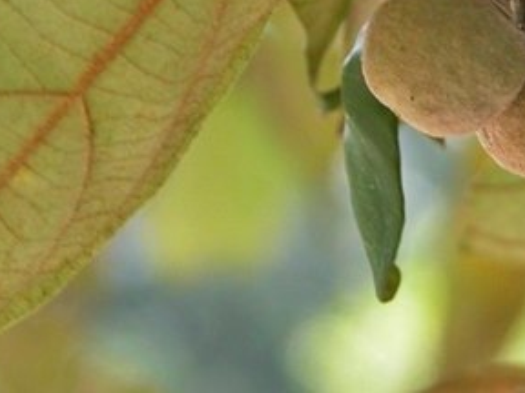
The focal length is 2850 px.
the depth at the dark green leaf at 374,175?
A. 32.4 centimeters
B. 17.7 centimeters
A
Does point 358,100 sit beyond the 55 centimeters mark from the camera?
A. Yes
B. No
B
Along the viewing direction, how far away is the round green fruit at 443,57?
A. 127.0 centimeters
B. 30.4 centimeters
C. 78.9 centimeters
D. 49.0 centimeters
B
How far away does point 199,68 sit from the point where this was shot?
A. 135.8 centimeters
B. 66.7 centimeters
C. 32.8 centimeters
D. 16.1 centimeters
C
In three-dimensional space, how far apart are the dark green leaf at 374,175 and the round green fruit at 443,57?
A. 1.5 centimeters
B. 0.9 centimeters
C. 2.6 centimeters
C
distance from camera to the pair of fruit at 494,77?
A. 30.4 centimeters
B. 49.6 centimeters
A
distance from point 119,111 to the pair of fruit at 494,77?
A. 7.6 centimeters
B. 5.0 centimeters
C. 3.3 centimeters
B
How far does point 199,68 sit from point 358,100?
1.9 centimeters
